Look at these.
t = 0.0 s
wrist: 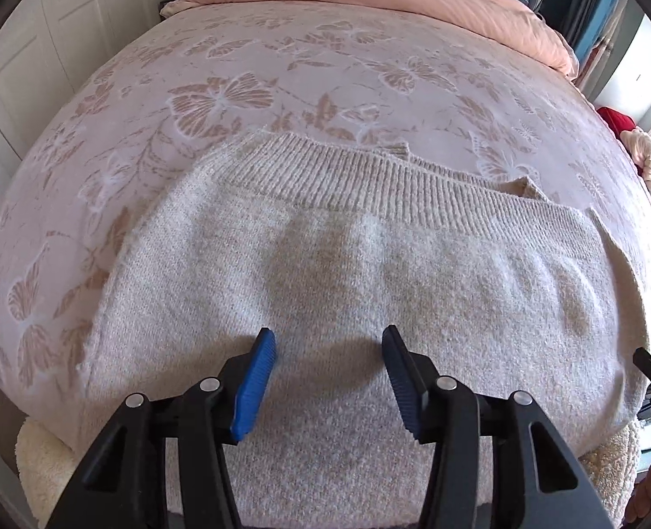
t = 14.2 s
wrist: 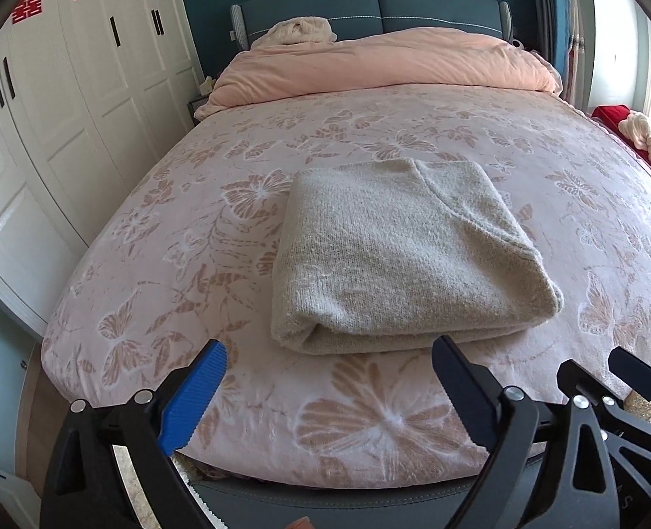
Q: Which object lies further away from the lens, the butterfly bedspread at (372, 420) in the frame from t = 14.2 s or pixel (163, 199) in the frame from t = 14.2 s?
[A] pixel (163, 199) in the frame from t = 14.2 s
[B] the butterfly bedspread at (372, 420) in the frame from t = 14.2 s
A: [A]
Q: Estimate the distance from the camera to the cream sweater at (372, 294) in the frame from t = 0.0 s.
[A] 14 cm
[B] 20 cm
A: [A]
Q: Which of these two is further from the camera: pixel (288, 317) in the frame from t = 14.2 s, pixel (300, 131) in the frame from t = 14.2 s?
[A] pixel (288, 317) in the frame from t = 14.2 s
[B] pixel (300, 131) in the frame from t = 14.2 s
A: [B]
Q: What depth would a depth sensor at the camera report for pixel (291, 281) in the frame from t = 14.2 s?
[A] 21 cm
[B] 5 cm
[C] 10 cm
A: [A]
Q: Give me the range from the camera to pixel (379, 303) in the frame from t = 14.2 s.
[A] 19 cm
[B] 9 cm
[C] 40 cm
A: [A]
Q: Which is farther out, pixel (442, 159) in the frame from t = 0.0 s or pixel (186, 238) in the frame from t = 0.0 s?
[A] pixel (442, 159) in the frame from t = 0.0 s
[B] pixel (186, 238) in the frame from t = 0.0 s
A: [A]
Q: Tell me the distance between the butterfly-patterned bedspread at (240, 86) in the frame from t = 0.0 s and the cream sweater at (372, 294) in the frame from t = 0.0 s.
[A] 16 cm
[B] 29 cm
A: [B]
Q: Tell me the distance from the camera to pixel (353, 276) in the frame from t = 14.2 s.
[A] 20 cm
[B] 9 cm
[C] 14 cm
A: [A]
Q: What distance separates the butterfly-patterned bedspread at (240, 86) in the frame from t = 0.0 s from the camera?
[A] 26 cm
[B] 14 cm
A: [A]
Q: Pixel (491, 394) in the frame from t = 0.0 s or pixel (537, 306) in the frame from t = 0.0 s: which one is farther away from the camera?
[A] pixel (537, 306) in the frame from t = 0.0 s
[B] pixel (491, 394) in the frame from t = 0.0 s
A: [A]
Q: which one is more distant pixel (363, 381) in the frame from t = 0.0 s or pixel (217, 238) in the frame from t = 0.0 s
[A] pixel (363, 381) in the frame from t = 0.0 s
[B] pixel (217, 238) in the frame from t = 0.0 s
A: [B]
